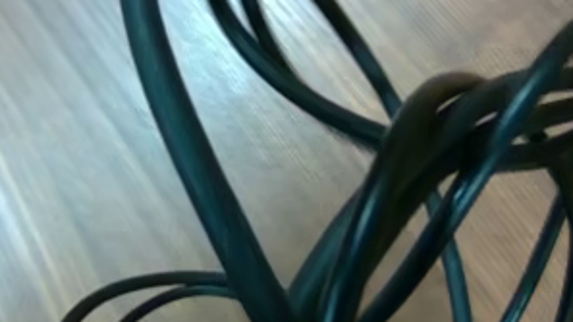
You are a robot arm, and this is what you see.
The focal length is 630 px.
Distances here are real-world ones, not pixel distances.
the spot at pixel column 554, row 265 to the spot at pixel column 87, row 153 straight line - 20.1 centimetres
the spot at pixel column 504, row 270 to the spot at pixel column 452, row 6 straight line - 11.4 centimetres
the spot at pixel column 145, row 107 to the spot at pixel column 382, row 37 straight line - 10.9 centimetres
